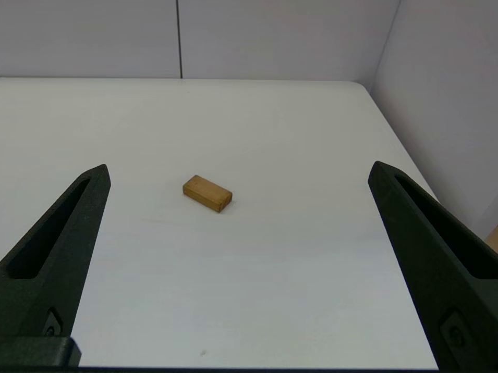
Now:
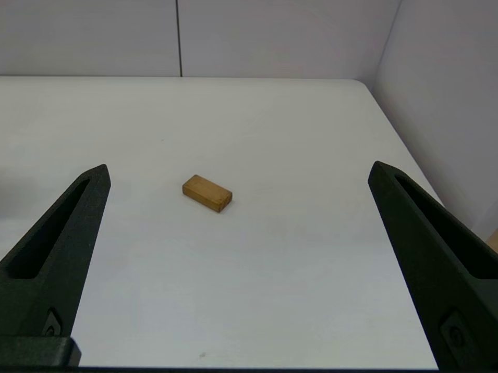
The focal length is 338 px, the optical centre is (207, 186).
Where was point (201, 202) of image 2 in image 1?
[201, 202]
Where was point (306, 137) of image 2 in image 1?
[306, 138]
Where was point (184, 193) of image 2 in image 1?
[185, 193]
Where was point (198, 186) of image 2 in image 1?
[199, 187]
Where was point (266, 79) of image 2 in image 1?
[266, 81]
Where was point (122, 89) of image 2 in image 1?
[122, 90]
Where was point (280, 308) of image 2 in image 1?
[279, 308]
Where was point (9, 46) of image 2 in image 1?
[10, 47]
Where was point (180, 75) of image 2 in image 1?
[181, 77]
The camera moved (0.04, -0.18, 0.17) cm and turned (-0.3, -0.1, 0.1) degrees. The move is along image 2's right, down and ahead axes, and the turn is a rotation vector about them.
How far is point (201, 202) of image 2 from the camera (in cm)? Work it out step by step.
Same point in image 1: (201, 202)
Lens distortion: small
Corrected for the turn = (201, 202) rotated by (0.3, 0.1, -0.1) degrees = (202, 200)
Parallax in y = 200 − 202 = -2 px, too small to triangulate
Depth by eye ≈ 40.2 cm
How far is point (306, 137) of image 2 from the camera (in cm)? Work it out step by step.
Same point in image 1: (306, 138)
Lens distortion: small
Corrected for the turn = (306, 138) rotated by (0.3, 0.1, -0.1) degrees = (307, 136)
Parallax in x = 307 − 306 = 1 px, too small to triangulate
Depth by eye ≈ 51.2 cm
